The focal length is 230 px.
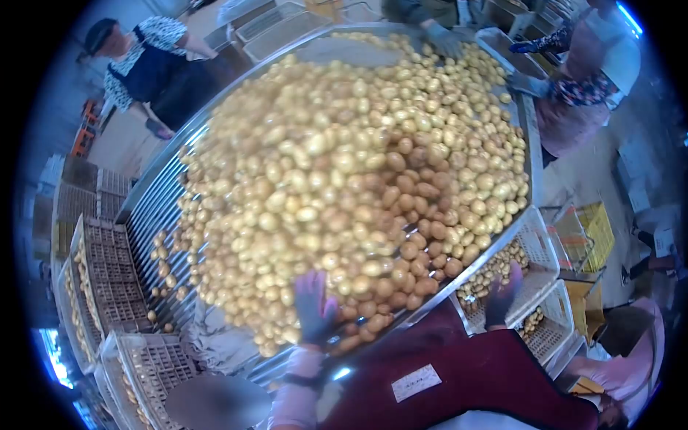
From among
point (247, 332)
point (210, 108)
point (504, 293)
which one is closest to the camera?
point (504, 293)

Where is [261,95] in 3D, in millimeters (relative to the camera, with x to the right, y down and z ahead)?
(-229, -326, 522)

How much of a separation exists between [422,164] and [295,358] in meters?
0.527

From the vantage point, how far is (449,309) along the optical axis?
497mm

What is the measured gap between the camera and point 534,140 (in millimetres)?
474

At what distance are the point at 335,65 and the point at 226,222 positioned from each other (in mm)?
567

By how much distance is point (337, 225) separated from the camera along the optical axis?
470 mm

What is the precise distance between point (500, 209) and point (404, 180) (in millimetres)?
267

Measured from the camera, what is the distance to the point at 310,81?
0.552 meters

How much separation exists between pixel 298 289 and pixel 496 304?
0.459 metres

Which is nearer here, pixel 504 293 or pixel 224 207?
pixel 504 293

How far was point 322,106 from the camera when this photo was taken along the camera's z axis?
53.5 centimetres

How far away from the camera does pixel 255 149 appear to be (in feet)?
1.528

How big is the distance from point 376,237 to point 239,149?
1.191 feet

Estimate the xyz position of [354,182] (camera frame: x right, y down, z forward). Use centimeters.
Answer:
(2.1, -6.4, 44.3)

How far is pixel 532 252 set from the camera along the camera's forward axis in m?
0.738

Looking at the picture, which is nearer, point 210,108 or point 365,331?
point 365,331

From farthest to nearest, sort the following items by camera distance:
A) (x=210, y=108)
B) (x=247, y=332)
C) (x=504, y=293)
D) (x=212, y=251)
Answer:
(x=210, y=108)
(x=212, y=251)
(x=247, y=332)
(x=504, y=293)

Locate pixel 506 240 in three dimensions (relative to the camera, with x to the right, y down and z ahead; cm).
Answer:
(40.0, 6.2, 44.8)

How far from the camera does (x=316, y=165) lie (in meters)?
0.463

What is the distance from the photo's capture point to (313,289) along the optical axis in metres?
0.466

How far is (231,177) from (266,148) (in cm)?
14.1
